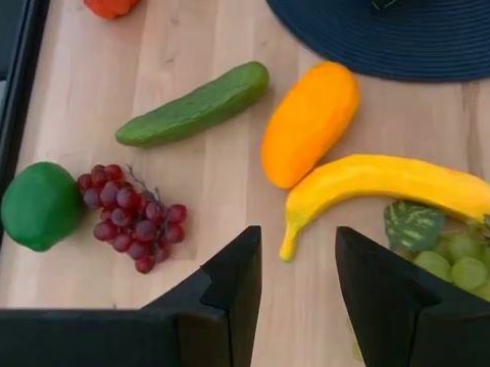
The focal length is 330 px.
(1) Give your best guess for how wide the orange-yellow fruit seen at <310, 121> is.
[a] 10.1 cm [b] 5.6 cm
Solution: [b] 5.6 cm
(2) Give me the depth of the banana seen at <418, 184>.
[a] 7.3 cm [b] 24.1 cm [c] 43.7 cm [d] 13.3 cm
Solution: [b] 24.1 cm
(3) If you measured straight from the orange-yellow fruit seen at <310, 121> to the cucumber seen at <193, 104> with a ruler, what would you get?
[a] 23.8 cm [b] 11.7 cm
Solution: [b] 11.7 cm
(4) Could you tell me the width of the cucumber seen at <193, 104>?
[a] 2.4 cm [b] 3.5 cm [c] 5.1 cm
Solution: [b] 3.5 cm
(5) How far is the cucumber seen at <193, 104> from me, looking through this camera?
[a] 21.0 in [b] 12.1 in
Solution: [b] 12.1 in
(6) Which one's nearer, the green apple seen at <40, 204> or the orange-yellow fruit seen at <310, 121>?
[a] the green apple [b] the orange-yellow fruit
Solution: [b] the orange-yellow fruit
